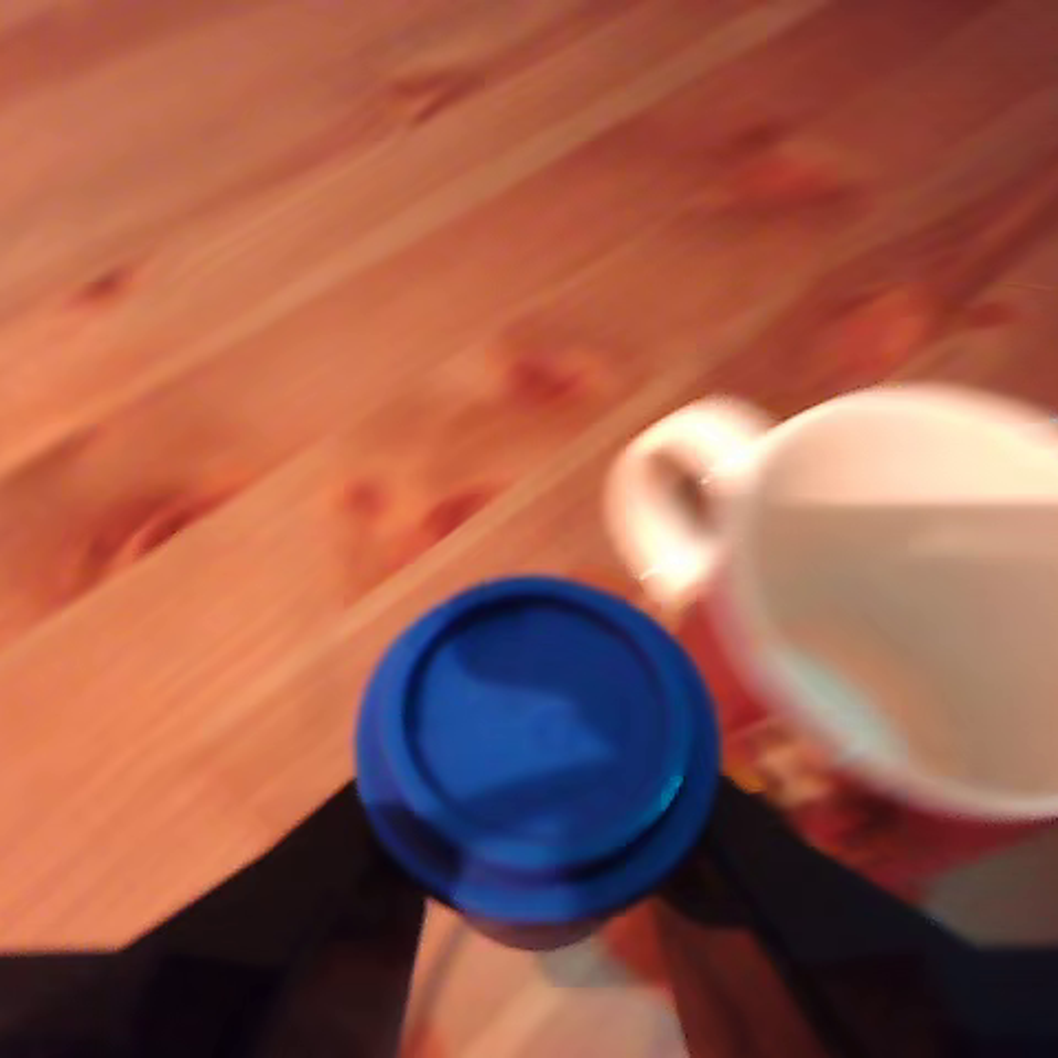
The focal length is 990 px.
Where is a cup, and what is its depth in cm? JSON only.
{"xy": [541, 739], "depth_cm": 9.6}
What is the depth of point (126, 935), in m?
0.206
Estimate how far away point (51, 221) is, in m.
0.320
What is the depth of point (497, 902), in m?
0.091
